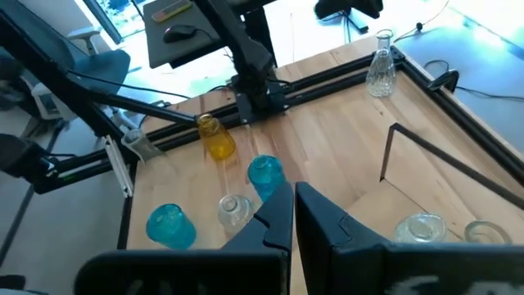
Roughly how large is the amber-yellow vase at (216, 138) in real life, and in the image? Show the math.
Actual size ~ 11.0 cm
Endpoints: (200, 116), (228, 155)
Apparent size = sqrt((228 - 200)**2 + (155 - 116)**2) = 48 px
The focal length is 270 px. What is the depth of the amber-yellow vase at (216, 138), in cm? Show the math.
Depth = focal length * actual size / apparent size = 270 * 11.0 / 48 = 61.9 cm
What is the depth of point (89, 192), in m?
1.887
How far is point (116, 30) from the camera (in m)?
3.226
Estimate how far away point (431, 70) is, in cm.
183.6
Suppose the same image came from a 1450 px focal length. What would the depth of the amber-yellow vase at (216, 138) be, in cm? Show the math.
Depth = focal length * actual size / apparent size = 1450 * 11.0 / 48 = 332.3 cm
